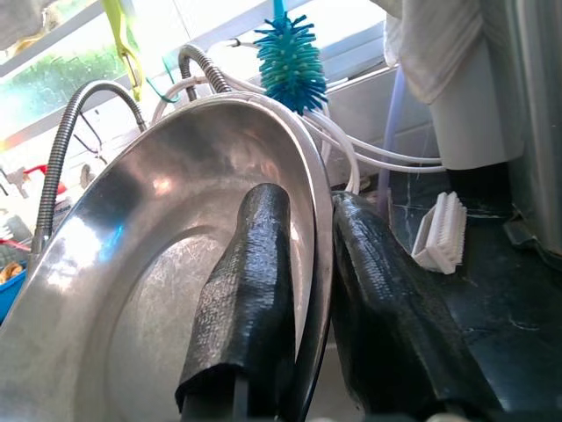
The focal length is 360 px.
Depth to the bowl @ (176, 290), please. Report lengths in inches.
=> 6.9 inches
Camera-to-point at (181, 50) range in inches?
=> 16.1 inches
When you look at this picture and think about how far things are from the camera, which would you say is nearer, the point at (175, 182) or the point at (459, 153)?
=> the point at (175, 182)
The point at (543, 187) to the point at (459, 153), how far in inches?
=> 4.3 inches
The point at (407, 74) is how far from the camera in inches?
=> 11.3 inches
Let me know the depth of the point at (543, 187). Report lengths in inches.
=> 8.1 inches
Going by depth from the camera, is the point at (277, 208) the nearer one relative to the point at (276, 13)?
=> yes
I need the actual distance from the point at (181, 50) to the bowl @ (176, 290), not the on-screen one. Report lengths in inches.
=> 13.2 inches
